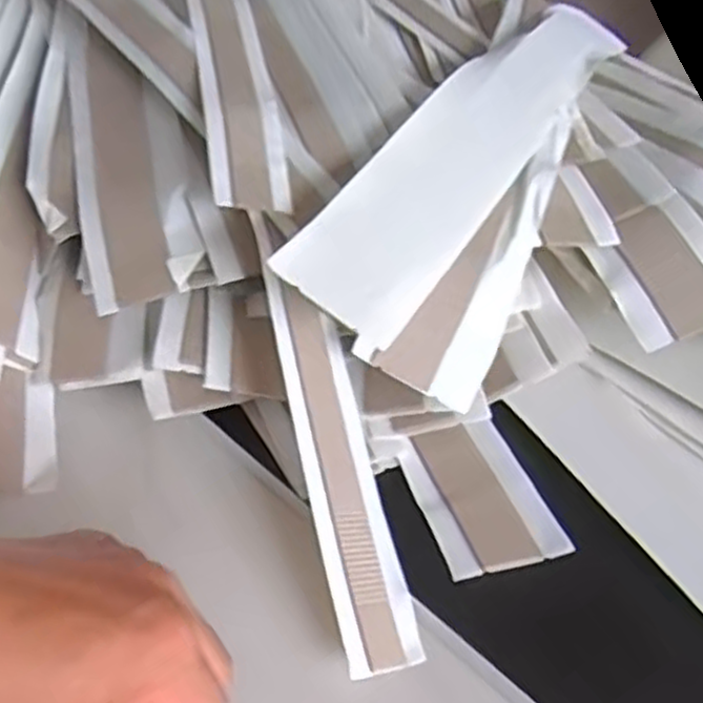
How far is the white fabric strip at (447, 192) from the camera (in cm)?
44.5
